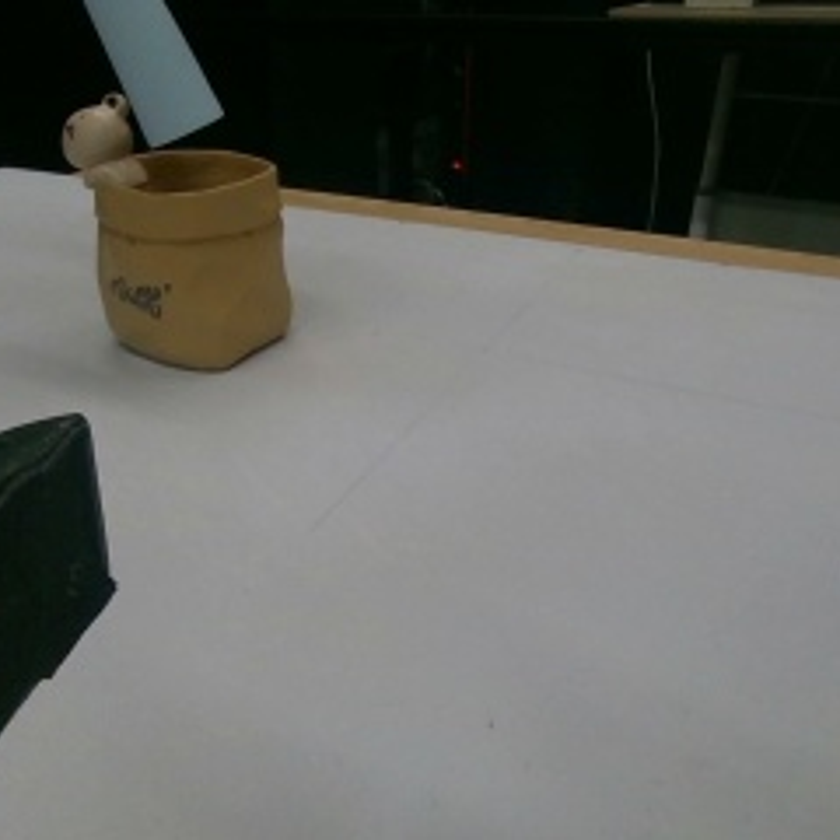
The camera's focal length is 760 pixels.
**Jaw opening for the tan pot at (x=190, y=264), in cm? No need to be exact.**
8cm

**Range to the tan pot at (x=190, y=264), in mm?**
293mm

